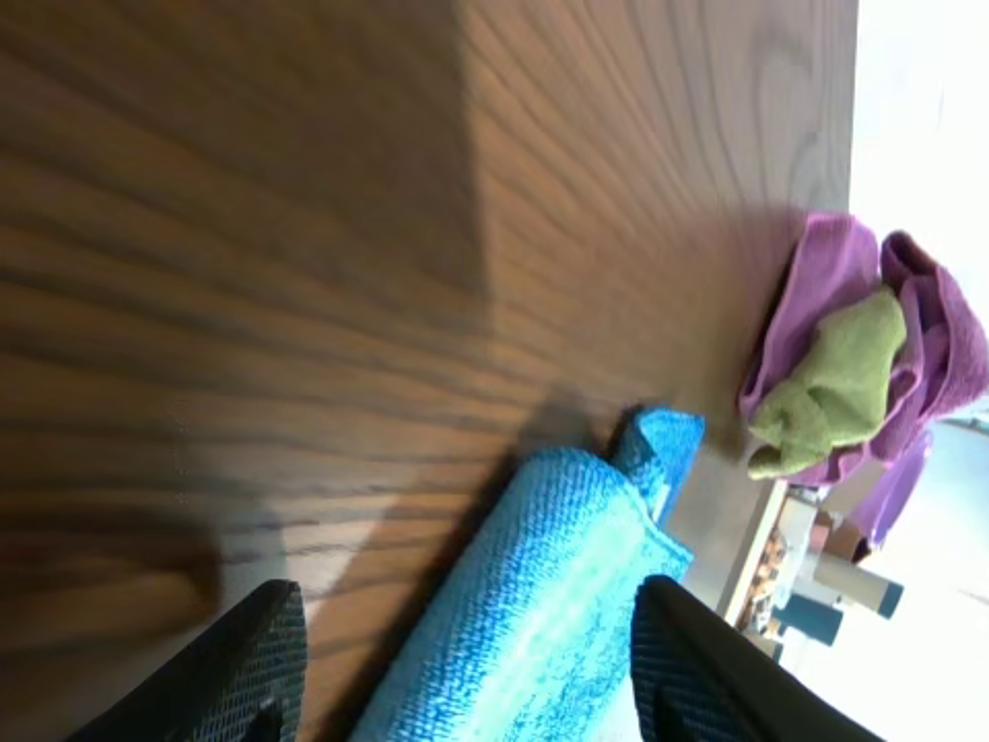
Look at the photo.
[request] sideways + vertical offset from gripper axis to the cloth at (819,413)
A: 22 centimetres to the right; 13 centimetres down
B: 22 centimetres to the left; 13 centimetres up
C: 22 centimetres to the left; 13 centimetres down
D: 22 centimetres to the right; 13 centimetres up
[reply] A: 22 centimetres to the right; 13 centimetres down
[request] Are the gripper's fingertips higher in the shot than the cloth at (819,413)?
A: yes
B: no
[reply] B: no
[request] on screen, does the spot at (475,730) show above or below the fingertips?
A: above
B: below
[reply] B: below
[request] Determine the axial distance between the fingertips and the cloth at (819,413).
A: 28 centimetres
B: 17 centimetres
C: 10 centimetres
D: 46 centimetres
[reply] A: 28 centimetres
